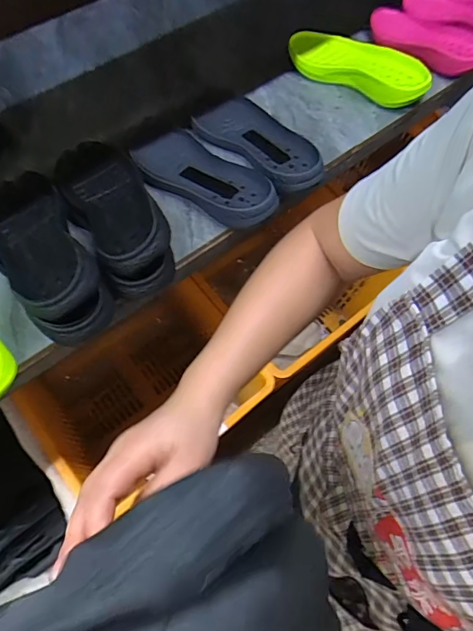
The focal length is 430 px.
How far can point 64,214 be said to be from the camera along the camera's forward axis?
0.626 m

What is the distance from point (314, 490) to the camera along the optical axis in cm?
46.8

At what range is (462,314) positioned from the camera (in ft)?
0.761

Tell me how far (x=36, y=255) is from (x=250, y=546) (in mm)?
499

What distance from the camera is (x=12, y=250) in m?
0.595

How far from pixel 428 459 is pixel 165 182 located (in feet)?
1.819

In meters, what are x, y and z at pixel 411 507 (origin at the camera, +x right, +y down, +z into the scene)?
(0.104, 0.114, 0.256)

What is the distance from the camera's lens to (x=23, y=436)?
0.873 m

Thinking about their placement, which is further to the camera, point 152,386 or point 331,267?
point 152,386

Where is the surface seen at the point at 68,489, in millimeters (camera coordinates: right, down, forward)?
(-334, 345, 856)

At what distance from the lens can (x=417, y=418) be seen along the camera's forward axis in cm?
24.6

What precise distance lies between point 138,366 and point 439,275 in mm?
1285

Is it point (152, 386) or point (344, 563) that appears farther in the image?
point (152, 386)

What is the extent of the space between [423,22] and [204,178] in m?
0.543

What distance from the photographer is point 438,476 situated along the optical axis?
0.230m

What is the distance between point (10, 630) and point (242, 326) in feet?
0.809

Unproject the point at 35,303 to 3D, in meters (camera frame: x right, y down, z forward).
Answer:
(-0.226, -0.014, 0.484)

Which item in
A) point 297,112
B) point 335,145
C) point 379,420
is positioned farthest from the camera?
point 297,112

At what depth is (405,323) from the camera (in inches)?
10.23

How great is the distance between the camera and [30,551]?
943 millimetres

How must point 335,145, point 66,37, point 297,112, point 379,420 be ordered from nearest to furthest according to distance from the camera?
point 379,420
point 335,145
point 297,112
point 66,37

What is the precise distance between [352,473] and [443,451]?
0.144 metres

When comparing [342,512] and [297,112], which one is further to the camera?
[297,112]
